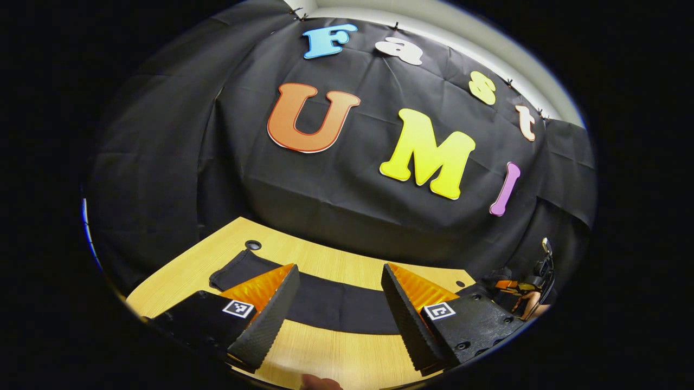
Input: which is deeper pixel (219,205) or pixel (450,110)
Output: pixel (219,205)
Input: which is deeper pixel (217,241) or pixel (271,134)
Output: pixel (271,134)
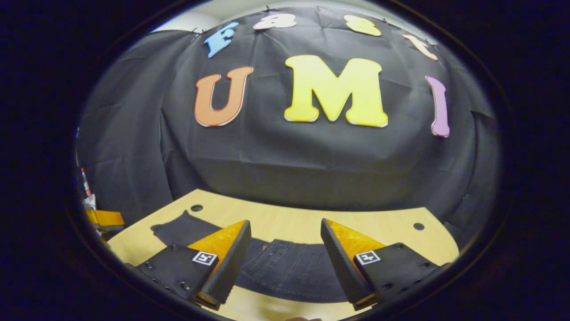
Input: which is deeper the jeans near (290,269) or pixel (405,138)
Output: pixel (405,138)
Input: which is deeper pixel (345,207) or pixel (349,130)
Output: pixel (345,207)
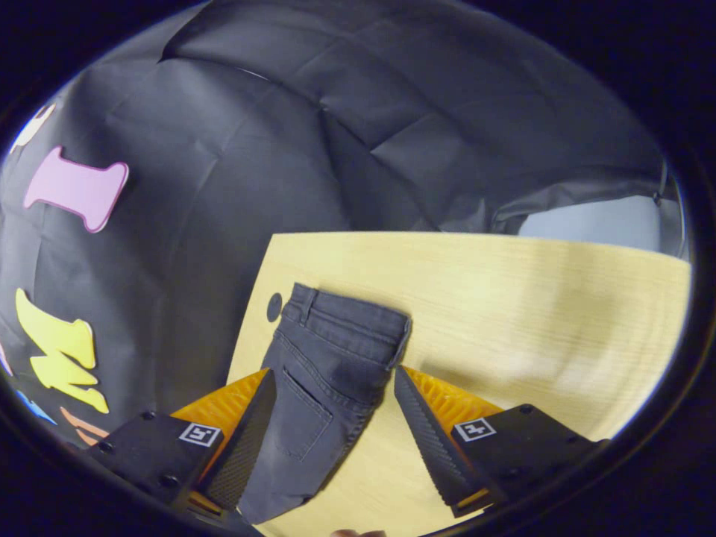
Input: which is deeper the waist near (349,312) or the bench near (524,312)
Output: waist
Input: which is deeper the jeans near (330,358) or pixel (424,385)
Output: jeans near (330,358)
